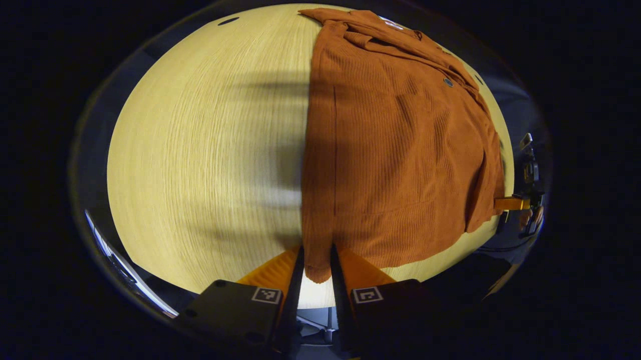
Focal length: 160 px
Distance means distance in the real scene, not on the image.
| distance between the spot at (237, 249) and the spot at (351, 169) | 15.1 cm |
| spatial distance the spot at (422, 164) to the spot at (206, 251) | 28.3 cm |
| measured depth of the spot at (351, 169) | 14.4 cm |
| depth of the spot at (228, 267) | 14.6 cm |
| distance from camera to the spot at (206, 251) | 14.0 cm |
